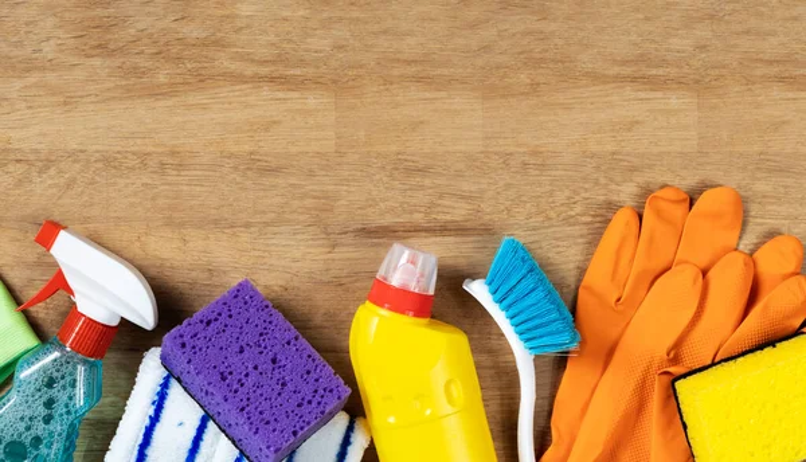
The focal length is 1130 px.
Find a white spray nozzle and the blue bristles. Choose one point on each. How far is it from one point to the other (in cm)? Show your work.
White spray nozzle: pixel (96, 280), depth ≈ 69.7 cm
Blue bristles: pixel (531, 301), depth ≈ 71.7 cm
Offset in the image plane ≈ 27.0 cm
Depth offset = 71.7 - 69.7 = 2.0 cm
Straight-line distance = √(offset in the image plane² + depth offset²) = √(27.0² + 2.0²) = 27.1 cm
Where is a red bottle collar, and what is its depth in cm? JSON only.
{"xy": [400, 300], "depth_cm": 69.5}
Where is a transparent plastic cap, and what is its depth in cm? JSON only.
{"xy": [409, 270], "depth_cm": 70.2}
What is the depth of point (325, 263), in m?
0.75
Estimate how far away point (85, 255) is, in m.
0.70
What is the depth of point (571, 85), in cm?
75.5
